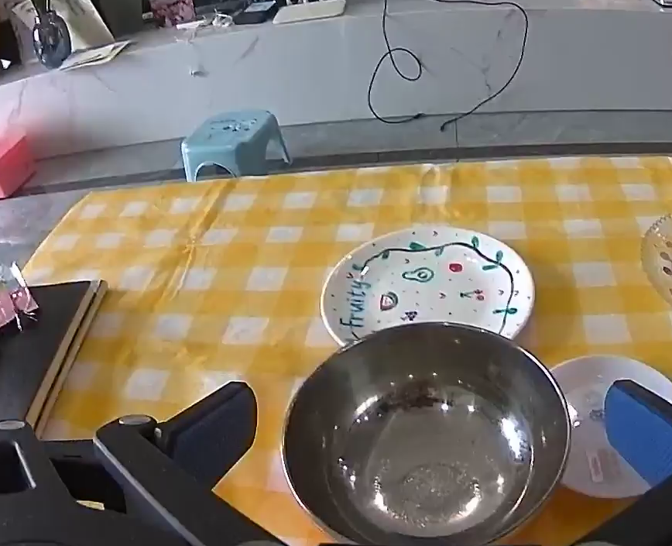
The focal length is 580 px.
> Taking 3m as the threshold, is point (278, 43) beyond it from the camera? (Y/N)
N
